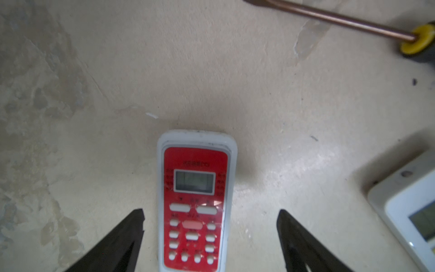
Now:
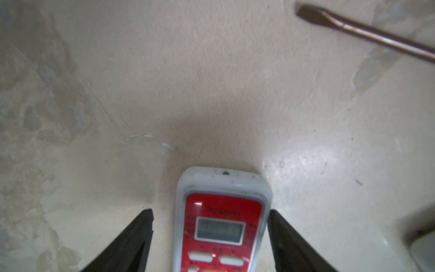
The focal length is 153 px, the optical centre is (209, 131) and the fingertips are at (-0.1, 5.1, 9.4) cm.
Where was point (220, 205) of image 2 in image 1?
[192, 157]
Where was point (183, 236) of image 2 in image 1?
[164, 189]
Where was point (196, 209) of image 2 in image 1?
[173, 162]
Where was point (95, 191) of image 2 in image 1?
[91, 161]
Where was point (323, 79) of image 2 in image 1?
[271, 50]
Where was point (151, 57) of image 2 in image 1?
[134, 41]
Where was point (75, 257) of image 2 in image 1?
[74, 227]
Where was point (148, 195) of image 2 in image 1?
[136, 161]
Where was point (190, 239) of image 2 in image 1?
[170, 192]
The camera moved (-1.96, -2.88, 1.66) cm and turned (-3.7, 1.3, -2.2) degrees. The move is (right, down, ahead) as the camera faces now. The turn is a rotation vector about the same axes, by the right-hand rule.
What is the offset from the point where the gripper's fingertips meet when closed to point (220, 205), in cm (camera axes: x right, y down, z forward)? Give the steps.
Same point in image 1: (192, 157)
Lens distortion: small
Without the rotation = (192, 157) rotated by (3.7, -1.3, 2.2) degrees = (188, 146)
Parallax in y = 146 − 205 = -59 px
Pixels from centre = 146 − 131 = 15 px
Depth = (focal length × move down − pixels from centre × move ahead) / parallax = (153 × (-2.88) − 15 × 1.66) / (-59) = (-440.64 − 24.9) / (-59) = -465.54 / (-59) = 7.9 cm
Right of the camera ≈ 0.6 cm
Down from the camera ≈ 3.6 cm
Offset = (right, down, depth) − fingertips = (0.6, 3.6, 7.9) − (-0.1, 5.1, 9.4) = (0.7, -1.5, -1.5) cm
Between the fingers? no
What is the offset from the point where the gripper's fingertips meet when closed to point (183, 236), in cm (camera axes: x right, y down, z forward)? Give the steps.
Same point in image 1: (164, 189)
Lens distortion: small
Without the rotation = (164, 189) rotated by (3.7, -1.3, 2.2) degrees = (159, 177)
Parallax in y = 177 − 236 = -59 px
Pixels from centre = 177 − 131 = 46 px
Depth = (focal length × move down − pixels from centre × move ahead) / parallax = (153 × (-2.88) − 46 × 1.66) / (-59) = (-440.64 − 76.36) / (-59) = -517 / (-59) = 8.8 cm
Right of the camera ≈ -1.5 cm
Down from the camera ≈ 5.6 cm
Offset = (right, down, depth) − fingertips = (-1.5, 5.6, 8.8) − (-0.1, 5.1, 9.4) = (-1.4, 0.5, -0.6) cm
Between the fingers? yes
